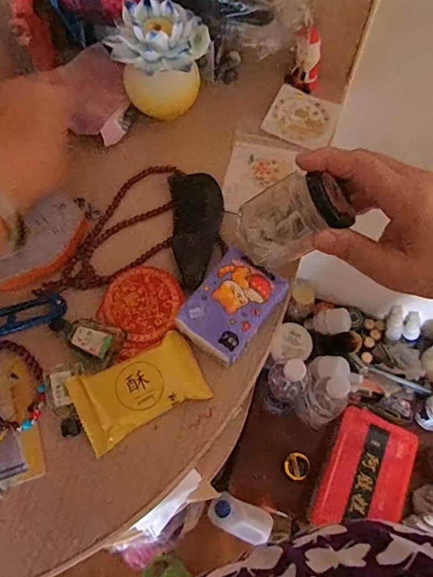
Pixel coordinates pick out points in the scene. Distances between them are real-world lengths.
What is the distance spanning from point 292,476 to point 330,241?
59.7cm

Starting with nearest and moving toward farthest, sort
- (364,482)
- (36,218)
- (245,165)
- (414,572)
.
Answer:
(414,572) → (36,218) → (245,165) → (364,482)

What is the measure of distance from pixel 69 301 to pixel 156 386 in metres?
0.10

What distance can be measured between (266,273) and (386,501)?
563 millimetres

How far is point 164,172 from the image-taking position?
396 millimetres

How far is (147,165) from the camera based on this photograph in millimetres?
410

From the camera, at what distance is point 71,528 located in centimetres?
27.9

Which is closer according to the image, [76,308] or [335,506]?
[76,308]

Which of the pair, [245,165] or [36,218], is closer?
[36,218]

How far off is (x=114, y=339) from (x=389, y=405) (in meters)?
0.63

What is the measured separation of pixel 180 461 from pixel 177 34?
32.1cm

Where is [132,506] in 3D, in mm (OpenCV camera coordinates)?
(-55, 142, 289)

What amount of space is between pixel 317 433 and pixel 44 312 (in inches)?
23.18

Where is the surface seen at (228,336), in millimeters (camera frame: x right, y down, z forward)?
(9, 33, 309)

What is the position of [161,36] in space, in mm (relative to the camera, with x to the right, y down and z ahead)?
(-42, -194, 342)

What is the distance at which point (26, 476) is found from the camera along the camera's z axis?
0.29m

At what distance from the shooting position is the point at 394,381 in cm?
80.7

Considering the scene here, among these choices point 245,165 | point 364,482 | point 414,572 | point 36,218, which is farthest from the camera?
point 364,482

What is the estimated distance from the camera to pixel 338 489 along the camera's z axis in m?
0.75

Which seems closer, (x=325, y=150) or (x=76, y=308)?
(x=325, y=150)

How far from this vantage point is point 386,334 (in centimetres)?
86.3

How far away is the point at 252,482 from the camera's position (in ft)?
2.55

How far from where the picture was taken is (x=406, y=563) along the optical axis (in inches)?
11.34
